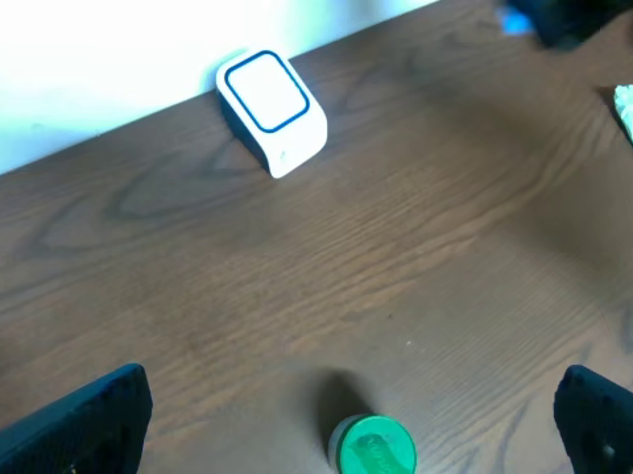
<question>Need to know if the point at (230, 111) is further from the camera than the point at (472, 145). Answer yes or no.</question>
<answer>no</answer>
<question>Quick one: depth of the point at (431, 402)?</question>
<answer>45 cm</answer>
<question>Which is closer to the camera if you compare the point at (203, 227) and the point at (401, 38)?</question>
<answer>the point at (203, 227)</answer>
